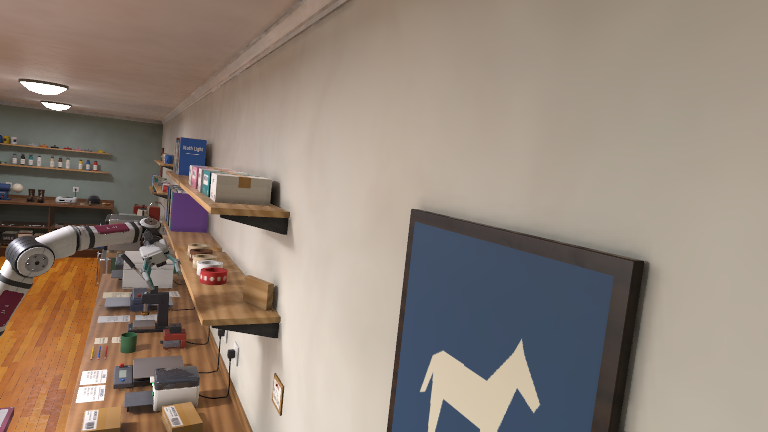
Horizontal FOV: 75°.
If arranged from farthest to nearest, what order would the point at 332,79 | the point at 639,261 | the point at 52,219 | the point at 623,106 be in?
the point at 52,219 > the point at 332,79 > the point at 623,106 > the point at 639,261

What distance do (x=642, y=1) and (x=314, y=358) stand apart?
109.3cm

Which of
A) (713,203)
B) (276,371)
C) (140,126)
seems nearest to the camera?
(713,203)

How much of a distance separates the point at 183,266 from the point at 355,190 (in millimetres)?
1335

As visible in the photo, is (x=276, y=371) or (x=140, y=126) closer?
(x=276, y=371)

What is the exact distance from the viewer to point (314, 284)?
1344 millimetres

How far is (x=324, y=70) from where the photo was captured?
1.363 meters

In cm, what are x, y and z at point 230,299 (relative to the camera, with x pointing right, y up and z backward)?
(-53.4, -29.1, -174.6)

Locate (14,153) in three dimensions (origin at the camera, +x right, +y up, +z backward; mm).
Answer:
(-5924, 1002, -8039)

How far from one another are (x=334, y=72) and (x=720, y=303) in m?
1.058

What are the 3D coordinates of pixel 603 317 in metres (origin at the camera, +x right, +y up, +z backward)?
(0.223, -0.103, -0.510)

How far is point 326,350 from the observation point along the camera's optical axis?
1240 millimetres

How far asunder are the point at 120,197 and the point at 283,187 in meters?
8.312

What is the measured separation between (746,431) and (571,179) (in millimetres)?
287

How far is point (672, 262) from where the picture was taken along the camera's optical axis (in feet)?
1.528

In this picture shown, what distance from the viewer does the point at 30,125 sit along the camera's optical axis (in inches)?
318.30

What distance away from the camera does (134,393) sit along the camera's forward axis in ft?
6.800

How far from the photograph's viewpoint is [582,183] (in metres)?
0.564

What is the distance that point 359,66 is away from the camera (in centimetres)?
114.9

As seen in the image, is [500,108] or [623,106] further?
[500,108]

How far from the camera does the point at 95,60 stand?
116.31 inches

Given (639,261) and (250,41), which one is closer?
(639,261)

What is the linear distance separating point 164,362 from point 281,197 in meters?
1.229
